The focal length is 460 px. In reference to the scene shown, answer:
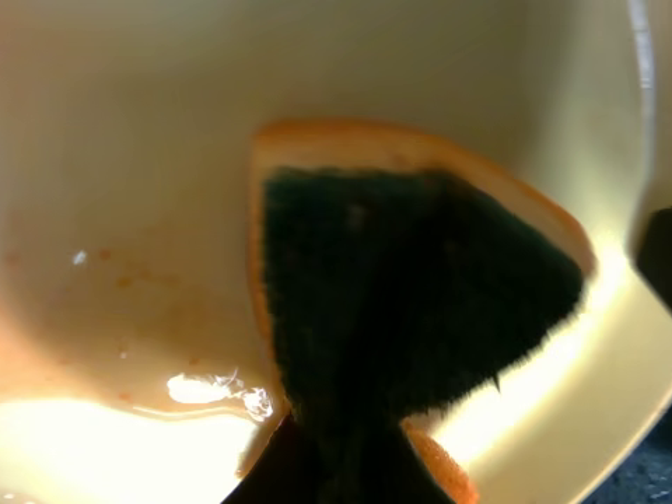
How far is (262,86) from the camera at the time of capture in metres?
0.080

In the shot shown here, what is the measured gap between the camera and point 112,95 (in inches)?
2.95

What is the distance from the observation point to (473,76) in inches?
3.49

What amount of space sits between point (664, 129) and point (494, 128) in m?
0.041

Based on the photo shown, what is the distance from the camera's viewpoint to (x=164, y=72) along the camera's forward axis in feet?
0.246

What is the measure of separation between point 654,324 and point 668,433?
2.09 inches

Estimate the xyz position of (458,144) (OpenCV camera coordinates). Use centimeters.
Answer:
(2.5, -2.2, 9.4)

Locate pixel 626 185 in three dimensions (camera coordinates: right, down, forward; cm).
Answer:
(6.8, -1.6, 10.6)

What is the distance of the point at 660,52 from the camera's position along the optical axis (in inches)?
3.72

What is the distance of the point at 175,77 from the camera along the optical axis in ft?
0.249

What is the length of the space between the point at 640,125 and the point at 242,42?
0.088 meters

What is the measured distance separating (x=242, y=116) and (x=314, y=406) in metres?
0.052

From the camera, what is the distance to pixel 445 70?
0.286 feet

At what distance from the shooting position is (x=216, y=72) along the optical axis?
3.04 inches

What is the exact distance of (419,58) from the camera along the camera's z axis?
8.5cm

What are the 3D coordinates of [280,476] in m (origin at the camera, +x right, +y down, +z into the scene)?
(-0.007, 0.030, 0.060)
